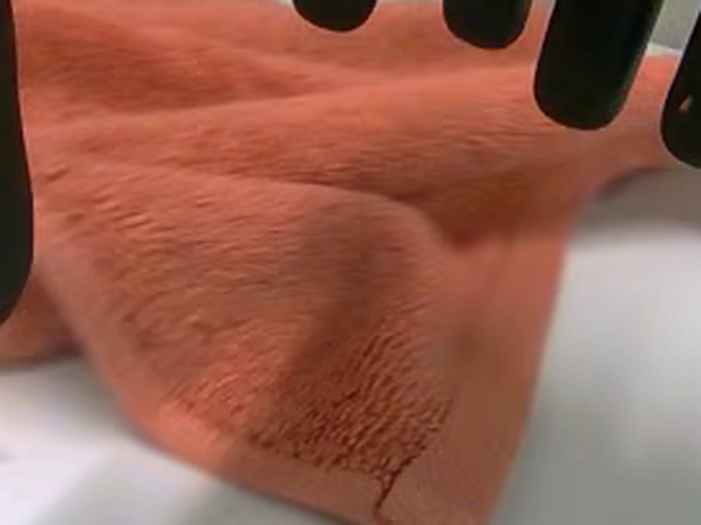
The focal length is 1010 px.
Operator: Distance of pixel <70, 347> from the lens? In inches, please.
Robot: approx. 11.9 inches
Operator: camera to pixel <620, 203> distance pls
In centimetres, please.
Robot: approx. 41.4 centimetres
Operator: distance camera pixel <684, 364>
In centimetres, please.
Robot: approx. 33.5 centimetres
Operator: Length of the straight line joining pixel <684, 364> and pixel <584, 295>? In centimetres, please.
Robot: approx. 4.4 centimetres
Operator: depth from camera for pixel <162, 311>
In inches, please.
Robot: approx. 11.3 inches
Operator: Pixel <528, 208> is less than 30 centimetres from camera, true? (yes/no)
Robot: no
